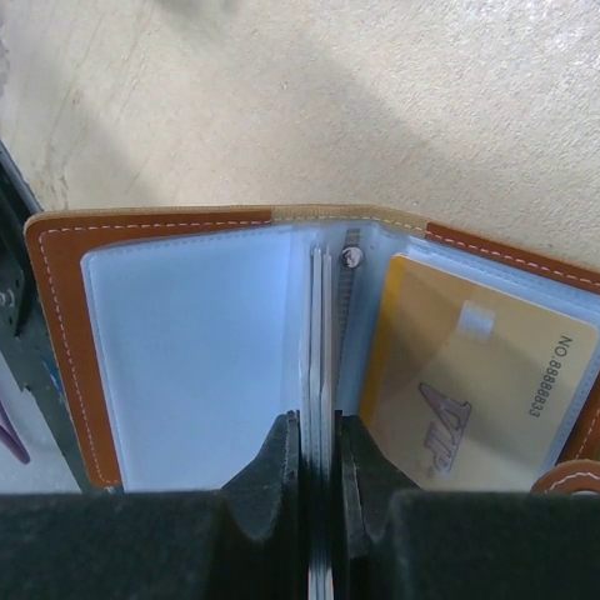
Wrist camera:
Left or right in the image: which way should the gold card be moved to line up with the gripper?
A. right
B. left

B

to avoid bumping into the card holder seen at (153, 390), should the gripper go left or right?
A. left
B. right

B

